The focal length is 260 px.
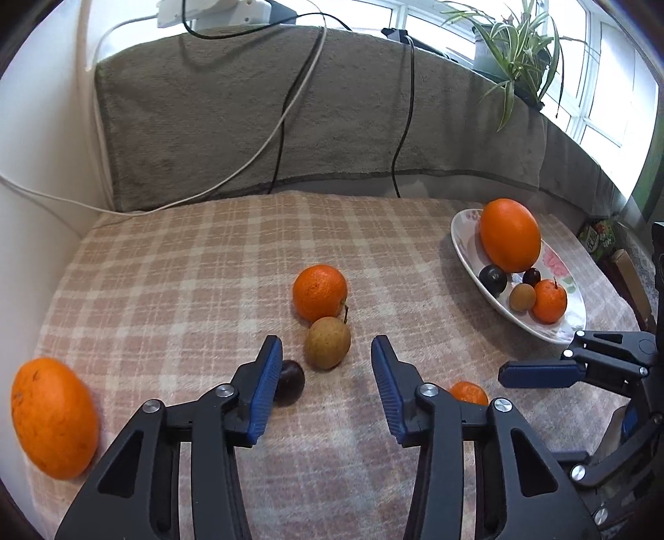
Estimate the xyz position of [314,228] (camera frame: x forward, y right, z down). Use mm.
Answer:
(234, -12, -44)

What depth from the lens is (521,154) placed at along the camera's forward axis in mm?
282

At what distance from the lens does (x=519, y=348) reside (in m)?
0.162

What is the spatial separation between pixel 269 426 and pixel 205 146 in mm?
268

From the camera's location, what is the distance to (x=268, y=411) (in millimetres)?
82

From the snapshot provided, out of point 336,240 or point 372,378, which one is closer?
point 372,378

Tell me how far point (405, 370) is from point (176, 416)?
3.33 inches

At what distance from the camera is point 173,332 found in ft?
0.474

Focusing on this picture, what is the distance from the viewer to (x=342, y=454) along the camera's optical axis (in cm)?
10.9

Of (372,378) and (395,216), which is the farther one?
(395,216)

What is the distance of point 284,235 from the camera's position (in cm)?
22.3

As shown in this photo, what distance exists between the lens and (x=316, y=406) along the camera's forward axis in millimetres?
128

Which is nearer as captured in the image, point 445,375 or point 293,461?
point 293,461

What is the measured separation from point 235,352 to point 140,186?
0.245m

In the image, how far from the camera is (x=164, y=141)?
0.208 metres

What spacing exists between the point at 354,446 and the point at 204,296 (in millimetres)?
138

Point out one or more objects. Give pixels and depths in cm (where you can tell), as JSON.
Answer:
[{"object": "mandarin", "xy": [320, 293], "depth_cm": 15.1}, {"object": "dark plum", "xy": [289, 382], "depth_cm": 12.2}, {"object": "grey towel-draped ledge", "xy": [249, 137], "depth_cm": 23.7}, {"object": "checked cloth", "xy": [208, 258], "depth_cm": 19.4}, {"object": "potted plant", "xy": [511, 46]}, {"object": "brown round fruit", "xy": [328, 343], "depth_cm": 13.7}]

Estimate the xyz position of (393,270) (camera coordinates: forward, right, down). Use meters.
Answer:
(0.209, 0.055, -0.005)
